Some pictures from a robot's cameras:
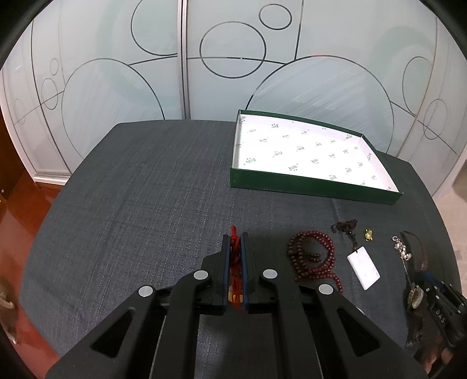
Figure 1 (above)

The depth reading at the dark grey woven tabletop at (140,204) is 22.6 cm.
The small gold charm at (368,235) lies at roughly 20.6 cm from the camera.
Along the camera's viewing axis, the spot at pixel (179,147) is 31.6 cm out.
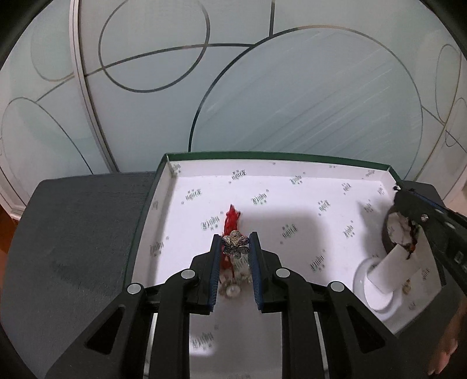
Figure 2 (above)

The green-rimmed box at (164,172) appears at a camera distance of 18.2 cm.
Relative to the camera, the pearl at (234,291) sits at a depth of 12.6 cm.
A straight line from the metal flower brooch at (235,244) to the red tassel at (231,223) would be 4.3 cm long.
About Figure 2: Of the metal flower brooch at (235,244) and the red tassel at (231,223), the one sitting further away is the red tassel.
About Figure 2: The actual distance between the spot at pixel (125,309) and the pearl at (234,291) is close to 9.3 cm.
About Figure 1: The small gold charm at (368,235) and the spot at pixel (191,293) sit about 25.8 cm from each other.
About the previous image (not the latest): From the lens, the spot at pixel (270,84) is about 36.7 cm away.
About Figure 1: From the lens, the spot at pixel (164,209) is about 22.3 cm away.
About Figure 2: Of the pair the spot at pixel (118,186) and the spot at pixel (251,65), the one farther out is the spot at pixel (118,186).
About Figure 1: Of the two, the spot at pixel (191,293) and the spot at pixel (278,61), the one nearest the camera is the spot at pixel (191,293).
